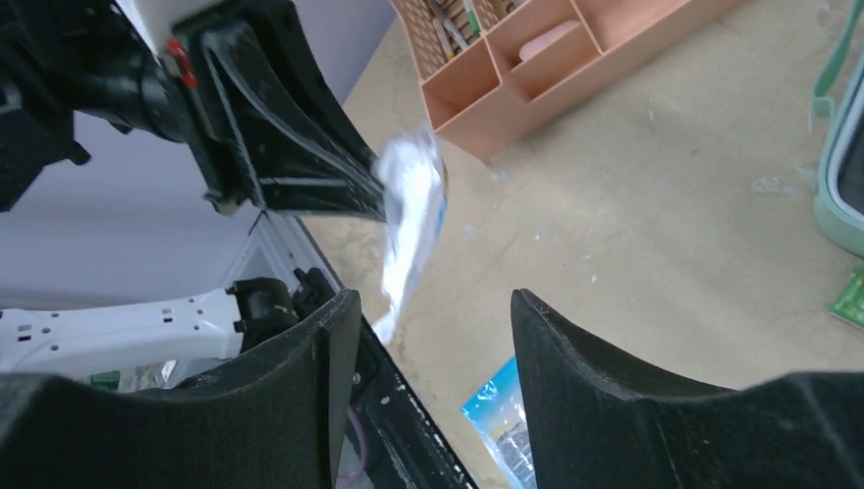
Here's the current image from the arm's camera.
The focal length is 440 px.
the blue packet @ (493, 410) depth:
43 cm.
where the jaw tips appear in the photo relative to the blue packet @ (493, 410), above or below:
Above.
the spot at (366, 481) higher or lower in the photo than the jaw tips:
Lower.
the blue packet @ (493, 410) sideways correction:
Right: 5 cm.
